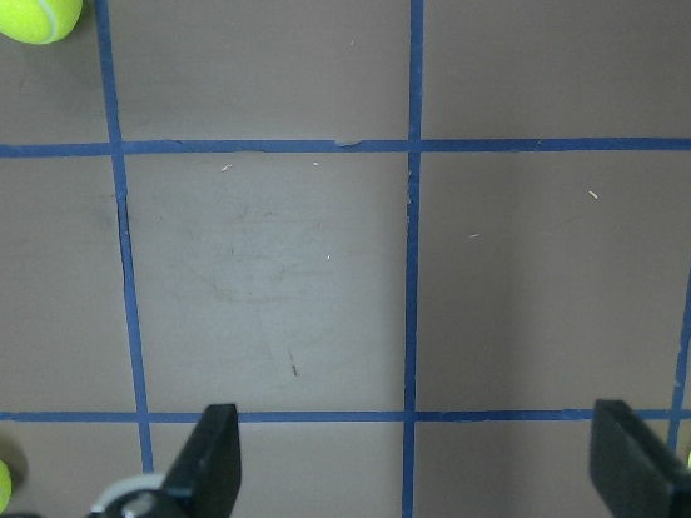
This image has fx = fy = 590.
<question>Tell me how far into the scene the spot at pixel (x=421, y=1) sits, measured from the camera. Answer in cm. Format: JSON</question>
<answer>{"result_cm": 44.4}</answer>
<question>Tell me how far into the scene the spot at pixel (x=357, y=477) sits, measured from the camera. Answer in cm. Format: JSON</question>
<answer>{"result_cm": 53.4}</answer>
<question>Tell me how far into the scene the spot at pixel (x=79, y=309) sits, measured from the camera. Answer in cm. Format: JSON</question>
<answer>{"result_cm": 50.8}</answer>
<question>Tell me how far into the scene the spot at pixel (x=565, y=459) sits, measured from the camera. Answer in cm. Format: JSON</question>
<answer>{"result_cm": 52.2}</answer>
